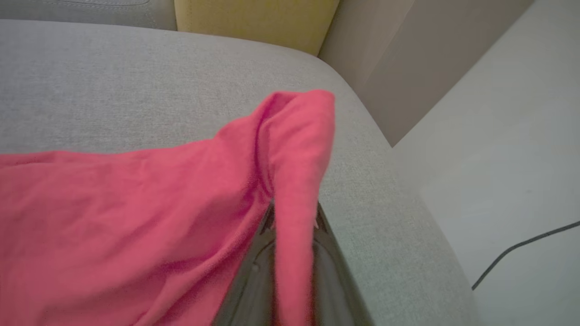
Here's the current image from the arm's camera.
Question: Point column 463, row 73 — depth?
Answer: 43.2 cm

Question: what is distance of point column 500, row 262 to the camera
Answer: 39.9 cm

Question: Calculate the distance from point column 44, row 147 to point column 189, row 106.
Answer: 11.7 cm

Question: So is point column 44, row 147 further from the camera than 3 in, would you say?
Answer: yes

